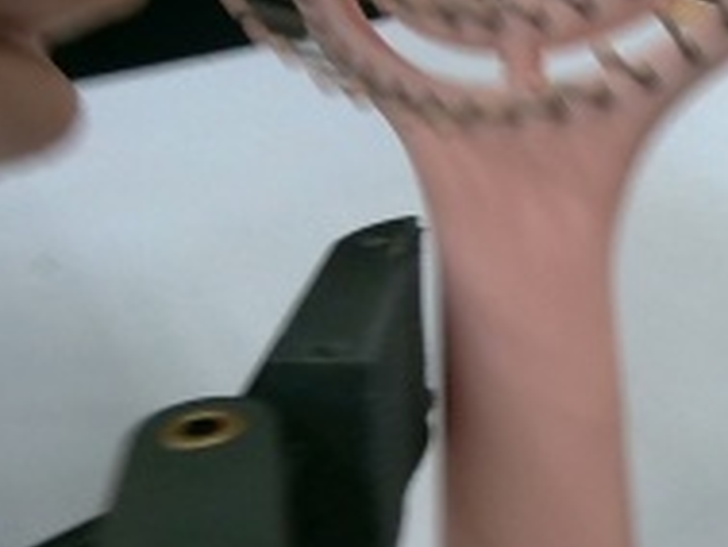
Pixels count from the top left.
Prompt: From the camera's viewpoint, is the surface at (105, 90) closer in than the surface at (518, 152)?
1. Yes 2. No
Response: 2.

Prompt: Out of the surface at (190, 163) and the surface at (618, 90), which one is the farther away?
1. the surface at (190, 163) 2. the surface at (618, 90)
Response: 1.

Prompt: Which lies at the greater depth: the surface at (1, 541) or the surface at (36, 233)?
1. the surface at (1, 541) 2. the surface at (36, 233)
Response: 2.

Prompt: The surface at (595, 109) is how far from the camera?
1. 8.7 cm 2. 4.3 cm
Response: 1.

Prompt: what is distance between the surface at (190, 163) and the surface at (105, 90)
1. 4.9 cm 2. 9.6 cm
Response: 2.

